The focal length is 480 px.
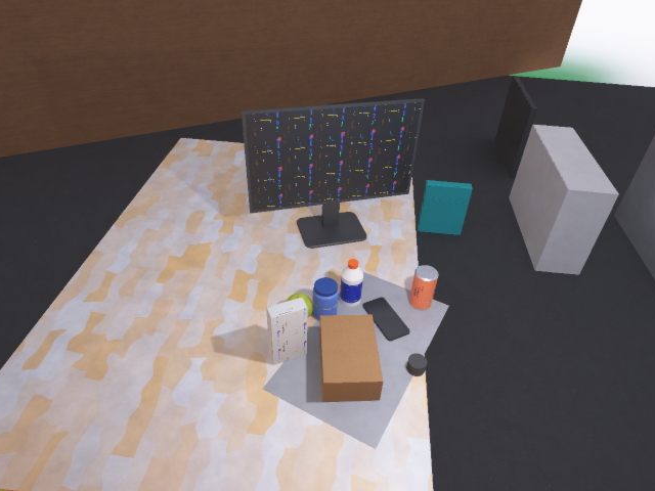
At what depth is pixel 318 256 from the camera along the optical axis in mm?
1548

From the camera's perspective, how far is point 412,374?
1193mm

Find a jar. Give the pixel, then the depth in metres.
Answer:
(324,298), 1.269 metres

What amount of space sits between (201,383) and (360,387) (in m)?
0.39

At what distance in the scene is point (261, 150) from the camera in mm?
1397

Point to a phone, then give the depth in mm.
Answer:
(386, 318), 1333 mm

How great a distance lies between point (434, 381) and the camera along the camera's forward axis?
2.02 metres

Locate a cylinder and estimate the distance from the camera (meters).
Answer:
[417,364], 1.181 meters

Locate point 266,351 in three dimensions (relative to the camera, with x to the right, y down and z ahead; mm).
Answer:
(-158, 276, 1242)

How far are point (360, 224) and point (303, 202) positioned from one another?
0.796ft

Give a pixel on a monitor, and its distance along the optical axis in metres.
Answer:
(330, 161), 1.480 metres

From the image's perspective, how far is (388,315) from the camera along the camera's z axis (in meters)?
1.34

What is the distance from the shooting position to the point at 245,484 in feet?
3.21

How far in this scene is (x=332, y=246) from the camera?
5.222 ft

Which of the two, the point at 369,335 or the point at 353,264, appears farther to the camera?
the point at 353,264

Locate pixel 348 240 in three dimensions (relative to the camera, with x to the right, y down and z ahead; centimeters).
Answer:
(7.1, -1.5, 160.0)

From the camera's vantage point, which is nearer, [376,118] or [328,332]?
[328,332]

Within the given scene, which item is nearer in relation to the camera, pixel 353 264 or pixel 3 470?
pixel 3 470

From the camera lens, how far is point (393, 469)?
100.9 centimetres

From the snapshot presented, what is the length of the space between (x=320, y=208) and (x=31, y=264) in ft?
5.61

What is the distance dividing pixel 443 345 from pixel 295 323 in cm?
123.3
